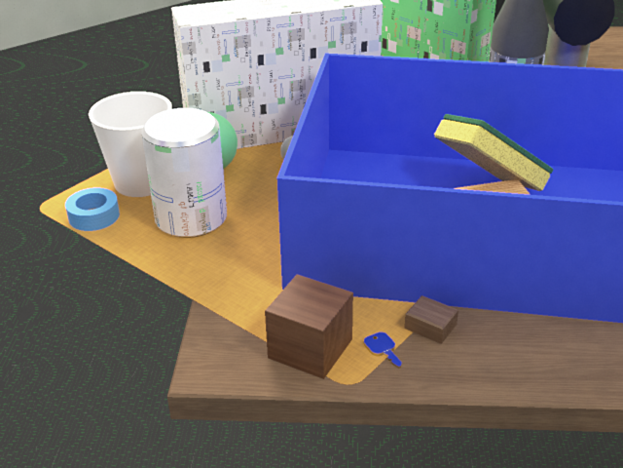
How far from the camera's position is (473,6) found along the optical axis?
38.47 inches

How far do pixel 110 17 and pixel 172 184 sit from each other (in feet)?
10.166

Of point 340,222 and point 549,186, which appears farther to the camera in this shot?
point 549,186

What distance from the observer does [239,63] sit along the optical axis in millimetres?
913

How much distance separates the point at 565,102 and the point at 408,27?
0.848 feet

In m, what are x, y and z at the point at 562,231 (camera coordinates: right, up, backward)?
(0.204, 0.002, -0.674)

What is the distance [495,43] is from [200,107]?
0.334m

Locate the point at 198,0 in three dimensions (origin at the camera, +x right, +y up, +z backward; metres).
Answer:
(-0.529, 1.088, -3.861)

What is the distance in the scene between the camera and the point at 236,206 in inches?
34.41

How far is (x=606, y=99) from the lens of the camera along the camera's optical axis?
34.26 inches

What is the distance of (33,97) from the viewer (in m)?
3.053

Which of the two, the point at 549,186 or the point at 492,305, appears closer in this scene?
the point at 492,305

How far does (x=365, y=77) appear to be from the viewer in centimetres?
90.2

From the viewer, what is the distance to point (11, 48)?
3.434m

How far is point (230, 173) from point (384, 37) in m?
0.310

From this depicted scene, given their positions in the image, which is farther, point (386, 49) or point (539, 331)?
point (386, 49)

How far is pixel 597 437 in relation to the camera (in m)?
1.722
